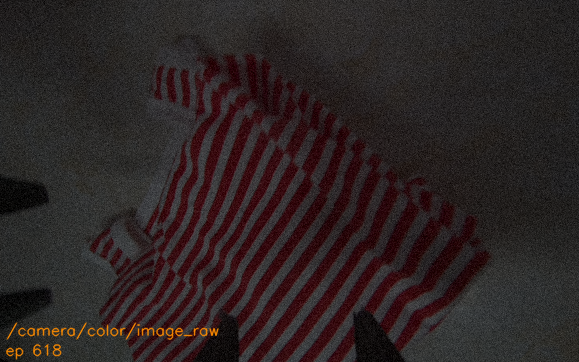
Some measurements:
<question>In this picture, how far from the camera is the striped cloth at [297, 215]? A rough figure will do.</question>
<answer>14 cm</answer>
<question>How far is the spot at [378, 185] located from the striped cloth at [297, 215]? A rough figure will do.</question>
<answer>5 cm</answer>
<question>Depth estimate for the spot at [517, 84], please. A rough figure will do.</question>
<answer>11 cm</answer>
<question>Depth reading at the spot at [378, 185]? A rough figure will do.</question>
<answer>12 cm</answer>
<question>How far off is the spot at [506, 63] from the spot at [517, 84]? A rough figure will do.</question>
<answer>1 cm</answer>
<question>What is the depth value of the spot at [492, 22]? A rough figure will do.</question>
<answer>11 cm</answer>
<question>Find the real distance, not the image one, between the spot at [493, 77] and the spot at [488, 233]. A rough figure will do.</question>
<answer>7 cm</answer>
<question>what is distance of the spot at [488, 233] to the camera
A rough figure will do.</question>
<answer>12 cm</answer>
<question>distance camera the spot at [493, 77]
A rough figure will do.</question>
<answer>11 cm</answer>
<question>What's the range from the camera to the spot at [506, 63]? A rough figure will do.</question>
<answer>11 cm</answer>
